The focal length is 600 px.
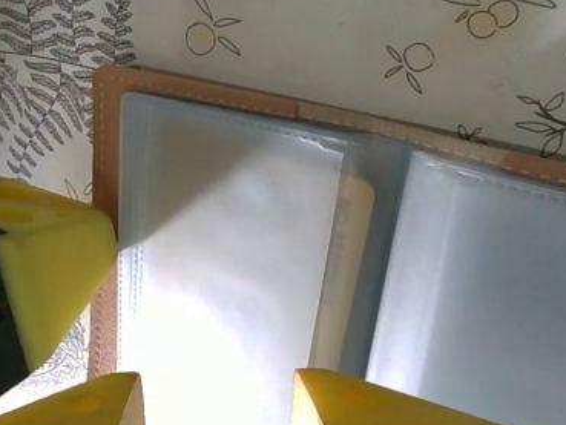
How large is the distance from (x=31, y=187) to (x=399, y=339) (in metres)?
0.10

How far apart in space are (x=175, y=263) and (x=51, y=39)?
7.5 cm

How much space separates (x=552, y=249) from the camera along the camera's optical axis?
10.8cm

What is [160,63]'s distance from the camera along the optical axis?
148mm

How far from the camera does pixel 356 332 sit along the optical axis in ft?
0.43

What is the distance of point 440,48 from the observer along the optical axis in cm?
11.7

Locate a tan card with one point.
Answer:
(350, 264)

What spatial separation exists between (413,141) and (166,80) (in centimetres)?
6.0

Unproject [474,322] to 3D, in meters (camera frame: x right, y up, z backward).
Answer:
(0.035, -0.020, -0.118)

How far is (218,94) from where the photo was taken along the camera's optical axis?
0.14 m

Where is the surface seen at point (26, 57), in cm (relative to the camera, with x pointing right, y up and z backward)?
(-7.7, 4.7, -17.1)

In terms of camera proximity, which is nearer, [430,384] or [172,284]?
[430,384]

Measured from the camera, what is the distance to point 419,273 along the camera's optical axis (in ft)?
0.40

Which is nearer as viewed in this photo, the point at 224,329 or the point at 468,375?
the point at 468,375

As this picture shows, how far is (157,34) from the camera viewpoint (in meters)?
0.15

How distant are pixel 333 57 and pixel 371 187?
0.096 feet

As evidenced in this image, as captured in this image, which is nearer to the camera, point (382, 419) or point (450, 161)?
point (382, 419)

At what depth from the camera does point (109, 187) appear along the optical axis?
0.524 feet
